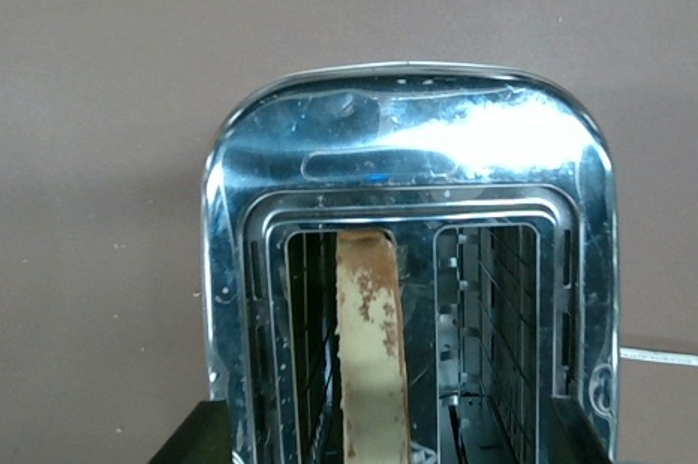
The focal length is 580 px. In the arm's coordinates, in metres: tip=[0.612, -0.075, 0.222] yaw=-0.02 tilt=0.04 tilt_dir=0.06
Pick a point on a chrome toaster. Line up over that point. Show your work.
Chrome toaster: pixel (478, 165)
Going straight down, the gripper lands at: (389, 398)
Offset right in the image: about 0.032 m
Offset up in the image: about 0.068 m
Image right, in the arm's axes = (cos(yaw), sin(yaw)) = (cos(-0.02), sin(-0.02)) = (1.000, -0.020)
Image up, in the arm's axes = (-sin(yaw), cos(yaw)) = (0.020, 1.000)
Move = offset right * image right + offset up * image up = 0.032 * (1.000, -0.020) + 0.068 * (0.020, 1.000) = (0.033, 0.067) m
Goal = tip + move = (0.612, -0.075) + (0.033, 0.067) = (0.645, -0.008) m
Distance to move = sqrt(0.033^2 + 0.067^2) = 0.075 m
Lined up before moving (within 0.02 m)? 0.075 >= 0.02, so no
